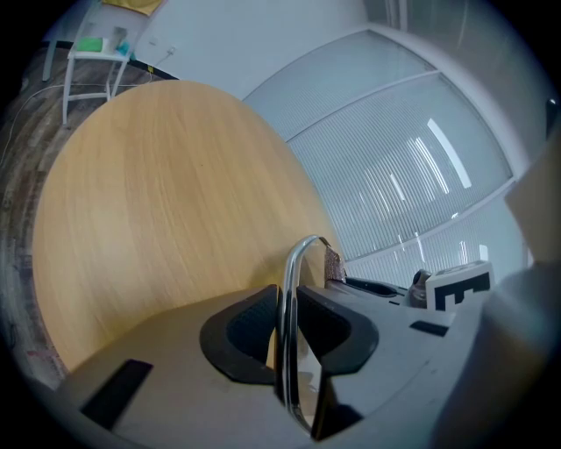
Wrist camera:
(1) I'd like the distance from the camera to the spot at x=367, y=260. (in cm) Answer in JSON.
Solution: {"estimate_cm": 75.3}
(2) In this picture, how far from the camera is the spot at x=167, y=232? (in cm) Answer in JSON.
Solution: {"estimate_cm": 9.3}
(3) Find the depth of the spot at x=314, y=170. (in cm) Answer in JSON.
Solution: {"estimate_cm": 91.8}
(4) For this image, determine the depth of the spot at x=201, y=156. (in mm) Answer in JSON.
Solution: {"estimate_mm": 152}
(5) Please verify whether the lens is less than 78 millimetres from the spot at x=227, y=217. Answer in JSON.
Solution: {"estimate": false}
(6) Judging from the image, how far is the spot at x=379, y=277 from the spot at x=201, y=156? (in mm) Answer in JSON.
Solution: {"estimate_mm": 1025}
